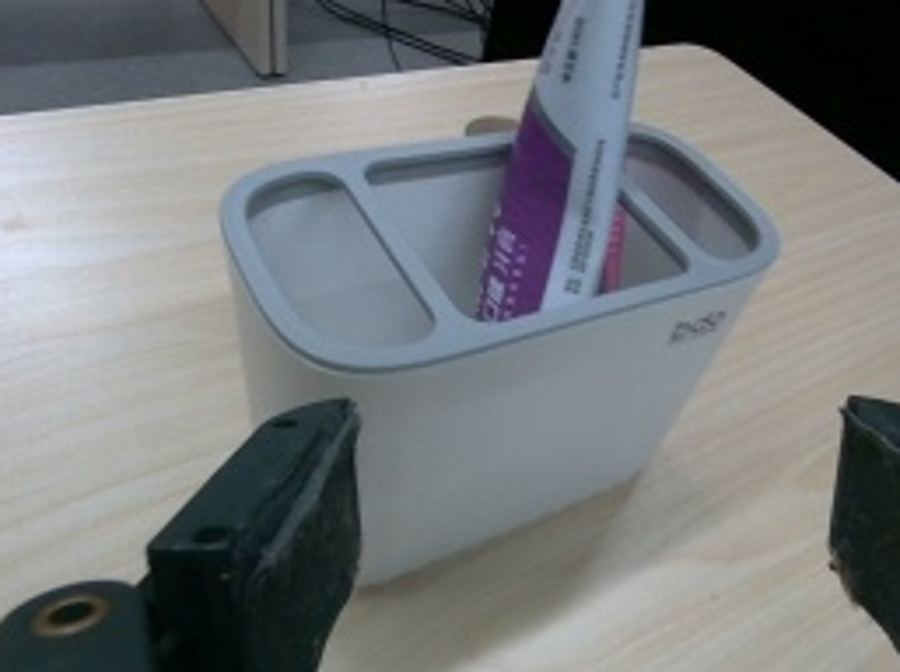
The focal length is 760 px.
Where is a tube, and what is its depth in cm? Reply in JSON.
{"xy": [569, 166], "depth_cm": 21.0}
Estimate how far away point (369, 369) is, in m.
0.158
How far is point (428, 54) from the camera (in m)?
1.808
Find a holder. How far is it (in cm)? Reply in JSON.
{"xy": [499, 407], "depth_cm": 19.4}
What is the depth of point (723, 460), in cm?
31.8
